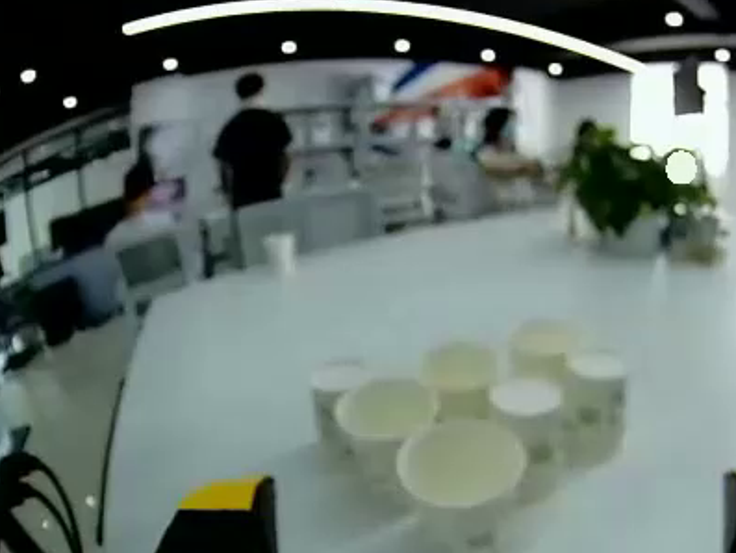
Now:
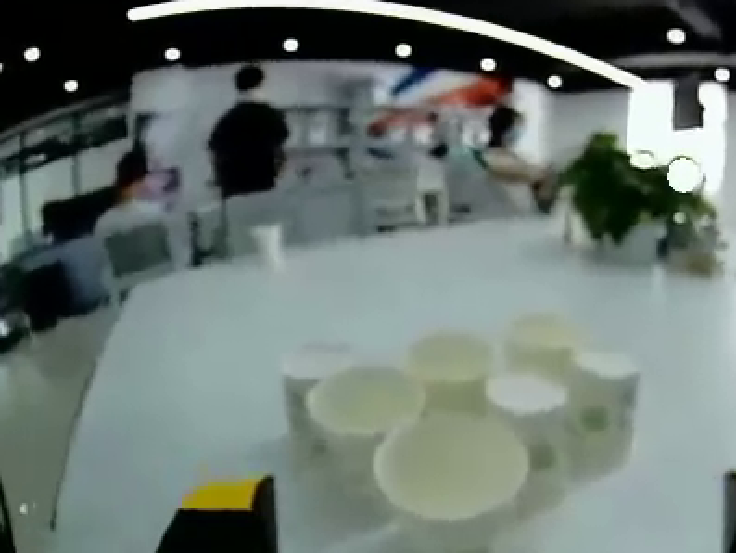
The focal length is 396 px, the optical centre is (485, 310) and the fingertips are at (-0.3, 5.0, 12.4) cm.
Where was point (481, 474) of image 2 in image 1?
[485, 470]
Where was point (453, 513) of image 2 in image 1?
[461, 504]
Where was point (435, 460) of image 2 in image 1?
[447, 460]
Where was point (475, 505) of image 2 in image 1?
[479, 497]
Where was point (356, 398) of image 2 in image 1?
[379, 407]
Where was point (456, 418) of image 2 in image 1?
[465, 422]
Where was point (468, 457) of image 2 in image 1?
[474, 456]
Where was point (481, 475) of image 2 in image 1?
[485, 472]
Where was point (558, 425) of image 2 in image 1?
[555, 425]
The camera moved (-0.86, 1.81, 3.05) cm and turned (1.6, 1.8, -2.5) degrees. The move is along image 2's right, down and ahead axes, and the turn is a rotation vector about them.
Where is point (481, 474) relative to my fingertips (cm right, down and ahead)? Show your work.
Match in image 1: (485, 470)
Lens distortion: small
Corrected for the turn = (485, 470) rotated by (-1.6, -1.8, 2.5) degrees = (465, 483)
Parallax in x = 465 − 481 = -16 px
Pixels from centre = 465 − 485 = -20 px
Depth = (focal length × move right − pixels from centre × move ahead) ÷ parallax = (396 × (-0.86) − (-20) × 3.05) ÷ (-16) = (-340.56 − (-61)) ÷ (-16) = -279.56 ÷ (-16) = 17.5 cm
Right of the camera ≈ -0.2 cm
Down from the camera ≈ 7.7 cm
From the fingertips = (right, down, depth) − fingertips = (-0.2, 7.7, 17.5) − (-0.3, 5.0, 12.4) = (0.1, 2.7, 5.1) cm
Between the fingers? no
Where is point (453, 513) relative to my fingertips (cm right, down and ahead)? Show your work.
Match in image 1: (461, 504)
Lens distortion: significant, but it mostly cancels in the depth
Corrected for the turn = (461, 504) rotated by (-1.6, -1.8, 2.5) degrees = (439, 517)
Parallax in x = 439 − 453 = -14 px
Pixels from centre = 439 − 485 = -46 px
Depth = (focal length × move right − pixels from centre × move ahead) ÷ parallax = (396 × (-0.86) − (-46) × 3.05) ÷ (-14) = (-340.56 − (-140.3)) ÷ (-14) = -200.26 ÷ (-14) = 14.3 cm
Right of the camera ≈ -1.3 cm
Down from the camera ≈ 8.0 cm
From the fingertips = (right, down, depth) − fingertips = (-1.3, 8.0, 14.3) − (-0.3, 5.0, 12.4) = (-1.0, 3.0, 1.9) cm
Between the fingers? no
